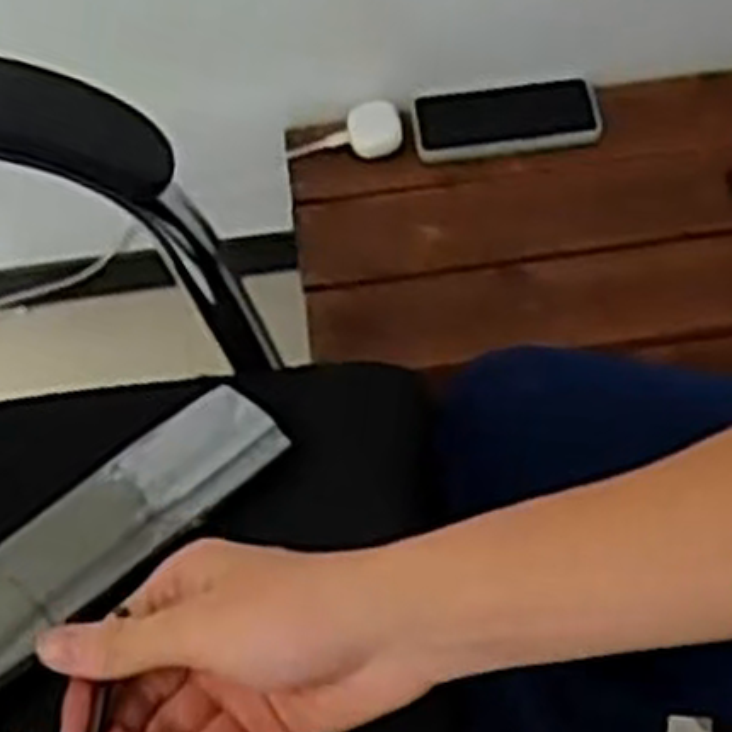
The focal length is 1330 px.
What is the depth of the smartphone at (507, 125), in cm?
120.3
